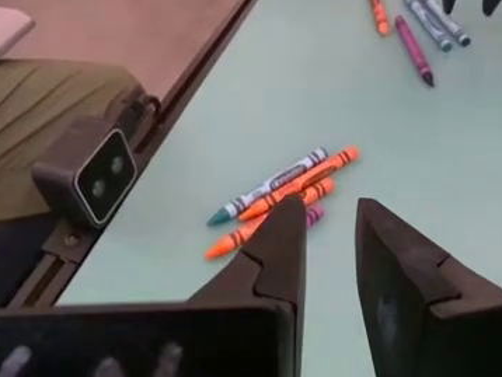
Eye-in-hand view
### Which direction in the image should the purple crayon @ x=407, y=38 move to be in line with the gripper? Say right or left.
Left.

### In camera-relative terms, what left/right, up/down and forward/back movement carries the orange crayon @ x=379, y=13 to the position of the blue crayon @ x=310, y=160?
Left by 0.068 m, down by 0.130 m, back by 0.119 m.

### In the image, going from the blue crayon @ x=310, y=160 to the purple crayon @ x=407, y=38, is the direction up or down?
Up.

